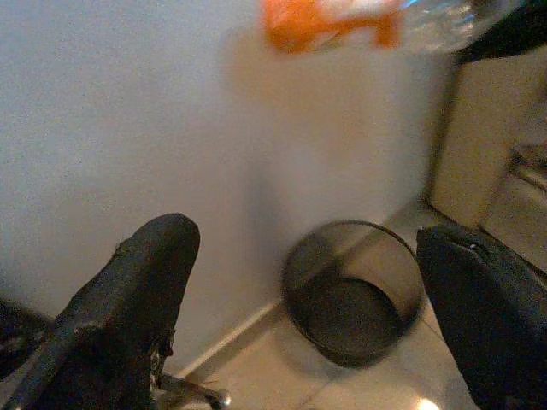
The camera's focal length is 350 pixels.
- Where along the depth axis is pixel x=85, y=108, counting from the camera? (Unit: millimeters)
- Looks like 292 mm.
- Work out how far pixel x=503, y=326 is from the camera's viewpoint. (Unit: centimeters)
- The camera is 6.6 cm from pixel x=503, y=326.
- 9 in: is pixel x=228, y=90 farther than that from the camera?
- yes
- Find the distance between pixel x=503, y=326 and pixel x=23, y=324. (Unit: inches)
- The distance is about 15.6 in.
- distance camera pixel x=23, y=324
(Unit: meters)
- 0.328 m from the camera.
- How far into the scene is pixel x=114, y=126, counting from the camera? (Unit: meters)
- 0.317 m, roughly.
